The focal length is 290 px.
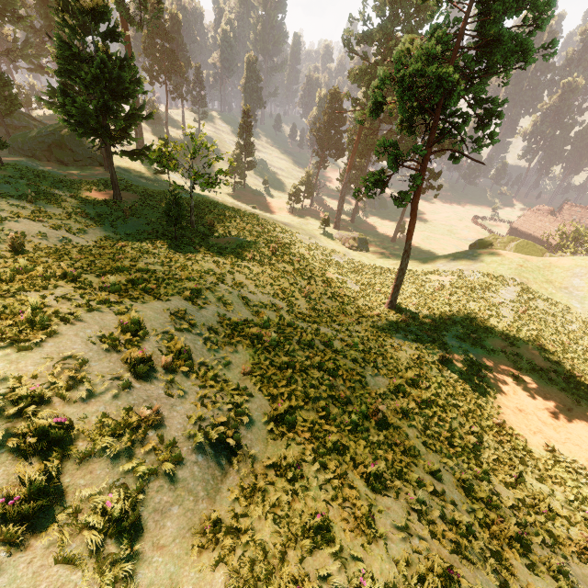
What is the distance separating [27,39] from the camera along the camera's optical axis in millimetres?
50594

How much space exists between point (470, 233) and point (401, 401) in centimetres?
7612

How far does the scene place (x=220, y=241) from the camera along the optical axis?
76.6 ft

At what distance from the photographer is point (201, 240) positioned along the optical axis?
883 inches

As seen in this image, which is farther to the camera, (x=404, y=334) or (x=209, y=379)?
(x=404, y=334)

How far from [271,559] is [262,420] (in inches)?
122

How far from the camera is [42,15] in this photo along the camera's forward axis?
2073 inches

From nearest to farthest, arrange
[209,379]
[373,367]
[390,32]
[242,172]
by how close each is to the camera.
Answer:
1. [209,379]
2. [373,367]
3. [390,32]
4. [242,172]

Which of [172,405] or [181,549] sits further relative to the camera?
[172,405]

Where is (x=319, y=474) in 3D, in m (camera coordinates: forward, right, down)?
(6.73, 0.58, 4.14)

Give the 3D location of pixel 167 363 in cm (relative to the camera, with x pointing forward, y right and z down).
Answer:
(746, -320, 176)

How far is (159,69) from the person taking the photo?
57469mm

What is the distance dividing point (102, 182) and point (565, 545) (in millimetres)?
38770

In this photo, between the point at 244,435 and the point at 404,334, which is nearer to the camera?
the point at 244,435

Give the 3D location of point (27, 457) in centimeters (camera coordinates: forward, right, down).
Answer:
(440, -400, 244)

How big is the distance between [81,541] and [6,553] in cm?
77

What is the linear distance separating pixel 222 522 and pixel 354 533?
8.38 ft

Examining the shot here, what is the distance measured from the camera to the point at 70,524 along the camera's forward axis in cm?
410

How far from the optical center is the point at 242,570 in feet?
15.0

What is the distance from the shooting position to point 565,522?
9094mm

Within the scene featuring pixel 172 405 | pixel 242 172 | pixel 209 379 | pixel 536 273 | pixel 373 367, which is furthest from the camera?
pixel 242 172

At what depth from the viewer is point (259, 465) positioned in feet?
21.7

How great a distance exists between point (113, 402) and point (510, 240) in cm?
4850
